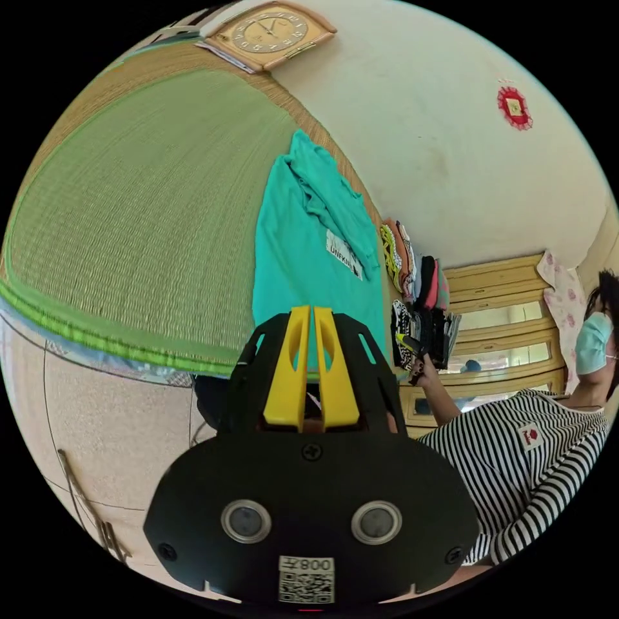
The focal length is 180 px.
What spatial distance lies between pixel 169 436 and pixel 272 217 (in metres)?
1.02

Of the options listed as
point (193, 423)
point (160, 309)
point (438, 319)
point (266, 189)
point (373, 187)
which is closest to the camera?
point (160, 309)

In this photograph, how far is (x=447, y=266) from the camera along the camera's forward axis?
1791 mm

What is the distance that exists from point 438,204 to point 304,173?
123.6 cm

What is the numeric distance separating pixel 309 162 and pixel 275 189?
25.6cm

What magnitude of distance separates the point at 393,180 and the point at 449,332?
123.1 centimetres

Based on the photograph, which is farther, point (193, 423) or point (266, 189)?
point (193, 423)

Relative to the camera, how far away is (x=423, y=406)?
162.5 cm

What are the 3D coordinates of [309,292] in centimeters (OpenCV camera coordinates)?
(-0.6, -5.2, 42.5)

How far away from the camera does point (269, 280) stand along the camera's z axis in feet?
1.07

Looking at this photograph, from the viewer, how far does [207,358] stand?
222mm

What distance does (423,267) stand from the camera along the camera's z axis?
57.31 inches

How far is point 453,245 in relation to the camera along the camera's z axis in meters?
1.42

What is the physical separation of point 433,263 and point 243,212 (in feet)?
5.52

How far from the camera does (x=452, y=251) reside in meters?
1.51

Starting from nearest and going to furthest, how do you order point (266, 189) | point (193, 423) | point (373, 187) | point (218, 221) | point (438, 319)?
point (218, 221) < point (266, 189) < point (193, 423) < point (373, 187) < point (438, 319)

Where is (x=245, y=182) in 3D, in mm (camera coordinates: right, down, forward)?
(-140, -279, 308)

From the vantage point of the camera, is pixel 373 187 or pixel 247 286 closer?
pixel 247 286

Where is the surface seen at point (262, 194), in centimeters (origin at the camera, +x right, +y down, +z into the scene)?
(-10.9, -26.6, 34.4)

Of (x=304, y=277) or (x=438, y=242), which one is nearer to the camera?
(x=304, y=277)

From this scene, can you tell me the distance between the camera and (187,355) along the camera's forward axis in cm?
20.2

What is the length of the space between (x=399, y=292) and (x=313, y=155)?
120.5 cm

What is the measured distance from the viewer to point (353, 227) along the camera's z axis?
68.1cm
